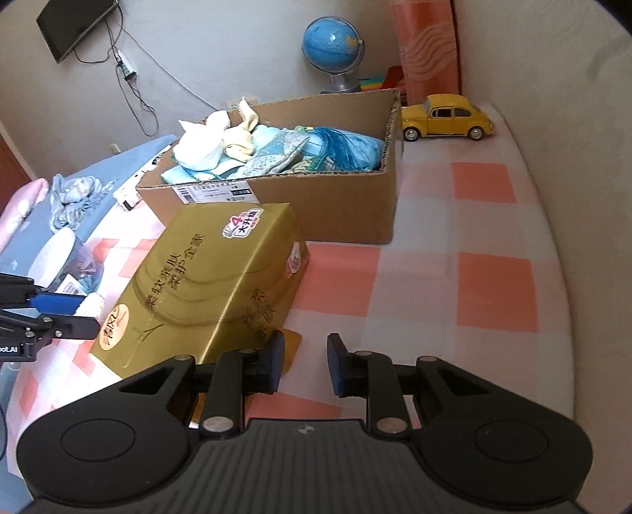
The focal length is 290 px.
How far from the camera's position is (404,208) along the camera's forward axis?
8.84 inches

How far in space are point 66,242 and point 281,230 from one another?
27.2 cm

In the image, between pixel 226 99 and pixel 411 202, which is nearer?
pixel 411 202

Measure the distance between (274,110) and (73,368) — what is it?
0.348 metres

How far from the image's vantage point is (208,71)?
1.082 metres

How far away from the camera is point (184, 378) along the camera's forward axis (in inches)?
2.97

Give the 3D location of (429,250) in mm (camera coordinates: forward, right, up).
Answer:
(194, 85, 15)

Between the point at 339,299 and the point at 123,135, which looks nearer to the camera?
the point at 339,299

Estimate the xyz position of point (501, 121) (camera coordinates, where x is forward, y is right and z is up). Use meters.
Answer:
(0.275, 0.245, 0.188)

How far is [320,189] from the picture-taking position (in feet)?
0.587

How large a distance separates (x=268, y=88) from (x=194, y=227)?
48.01 inches

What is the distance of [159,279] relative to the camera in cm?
16.1

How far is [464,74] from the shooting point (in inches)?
19.44

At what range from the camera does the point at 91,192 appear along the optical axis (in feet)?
2.370

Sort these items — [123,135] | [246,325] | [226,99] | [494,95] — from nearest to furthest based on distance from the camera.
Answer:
[246,325] → [494,95] → [226,99] → [123,135]

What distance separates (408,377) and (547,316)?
129 mm

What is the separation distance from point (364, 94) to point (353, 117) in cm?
2.7

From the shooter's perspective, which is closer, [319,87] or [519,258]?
[519,258]

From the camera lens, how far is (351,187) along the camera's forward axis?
0.171 m

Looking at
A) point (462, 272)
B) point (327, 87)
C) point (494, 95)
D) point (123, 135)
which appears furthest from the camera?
point (123, 135)

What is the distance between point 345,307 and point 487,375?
9.9 centimetres

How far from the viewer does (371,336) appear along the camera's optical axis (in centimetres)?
17.0

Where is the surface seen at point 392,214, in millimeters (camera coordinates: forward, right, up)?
(188, 56, 38)
